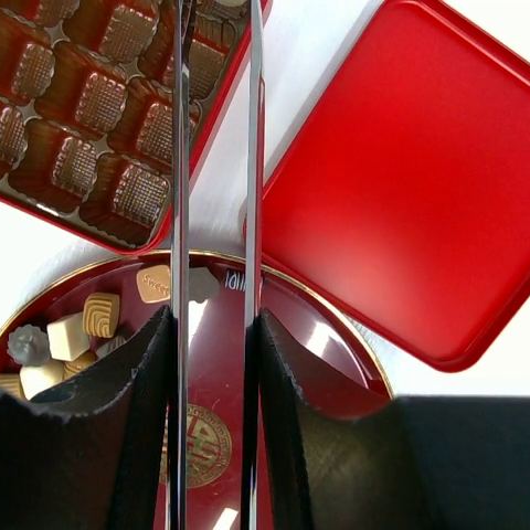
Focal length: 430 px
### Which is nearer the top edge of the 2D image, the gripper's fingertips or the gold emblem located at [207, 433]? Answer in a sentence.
The gripper's fingertips are nearer the top of the 2D image than the gold emblem located at [207, 433].

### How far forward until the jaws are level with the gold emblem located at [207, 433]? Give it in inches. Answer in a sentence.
Projected onto the approach axis, the distance from the fingertips to the gold emblem located at [207, 433] comes to 1.0 in.

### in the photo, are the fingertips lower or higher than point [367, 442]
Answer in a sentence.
In the photo, the fingertips appear higher than point [367, 442].

